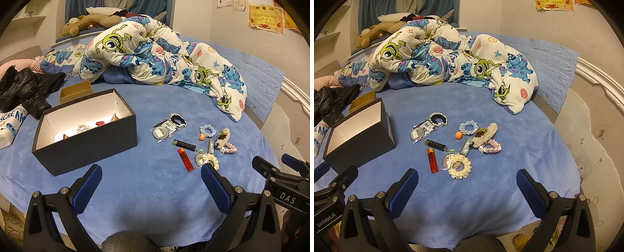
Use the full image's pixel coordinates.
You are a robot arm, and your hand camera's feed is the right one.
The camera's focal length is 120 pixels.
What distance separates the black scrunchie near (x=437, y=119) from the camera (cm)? 46.7
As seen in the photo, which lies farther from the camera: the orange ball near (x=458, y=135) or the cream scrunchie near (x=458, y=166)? orange ball
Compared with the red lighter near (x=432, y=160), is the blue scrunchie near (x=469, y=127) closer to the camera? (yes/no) No.
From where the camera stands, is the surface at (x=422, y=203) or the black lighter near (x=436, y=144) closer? surface at (x=422, y=203)
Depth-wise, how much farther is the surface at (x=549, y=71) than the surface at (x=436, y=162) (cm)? 19.1
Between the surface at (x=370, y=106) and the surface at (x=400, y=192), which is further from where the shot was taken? surface at (x=370, y=106)
